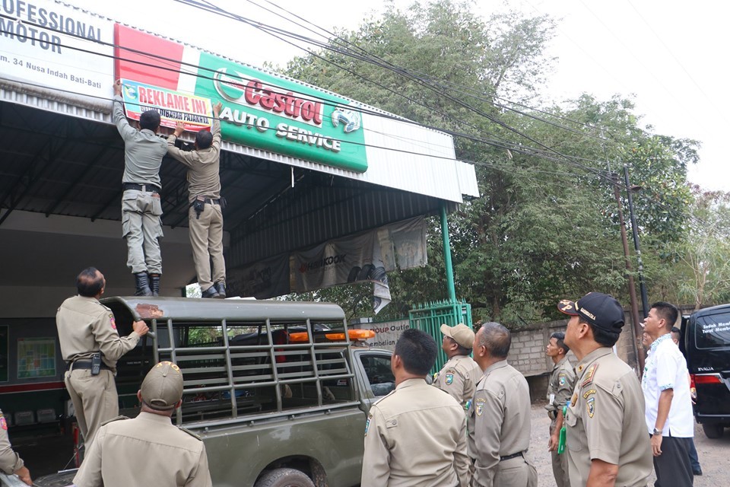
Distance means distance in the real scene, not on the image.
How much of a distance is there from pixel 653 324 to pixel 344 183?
9.05m

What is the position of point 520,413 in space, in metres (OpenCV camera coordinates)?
(1.00, 1.09, 3.82)

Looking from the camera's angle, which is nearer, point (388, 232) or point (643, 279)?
point (388, 232)

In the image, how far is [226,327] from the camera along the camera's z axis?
484cm

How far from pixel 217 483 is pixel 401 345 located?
7.28 feet

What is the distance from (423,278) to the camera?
53.4ft

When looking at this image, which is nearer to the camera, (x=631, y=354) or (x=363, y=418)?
(x=363, y=418)

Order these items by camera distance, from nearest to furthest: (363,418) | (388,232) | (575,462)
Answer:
(575,462)
(363,418)
(388,232)

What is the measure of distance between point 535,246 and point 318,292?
649cm

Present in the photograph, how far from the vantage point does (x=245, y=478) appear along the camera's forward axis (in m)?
4.55

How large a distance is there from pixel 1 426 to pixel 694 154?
93.5ft

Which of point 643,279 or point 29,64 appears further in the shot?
point 643,279

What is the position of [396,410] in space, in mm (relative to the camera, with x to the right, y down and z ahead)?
(148, 782, 2795)

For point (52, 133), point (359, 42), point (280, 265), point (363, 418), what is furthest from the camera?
point (359, 42)

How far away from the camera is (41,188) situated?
11.9 meters

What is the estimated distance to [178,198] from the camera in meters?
13.2

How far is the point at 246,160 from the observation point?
40.5ft

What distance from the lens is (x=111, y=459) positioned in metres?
2.61

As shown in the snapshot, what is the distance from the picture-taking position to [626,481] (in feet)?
8.72

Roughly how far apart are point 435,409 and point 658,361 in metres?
2.56

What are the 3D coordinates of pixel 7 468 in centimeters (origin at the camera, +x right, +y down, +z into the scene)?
(-277, 174, 463)

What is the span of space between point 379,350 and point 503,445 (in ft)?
8.54

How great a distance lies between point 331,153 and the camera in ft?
31.1
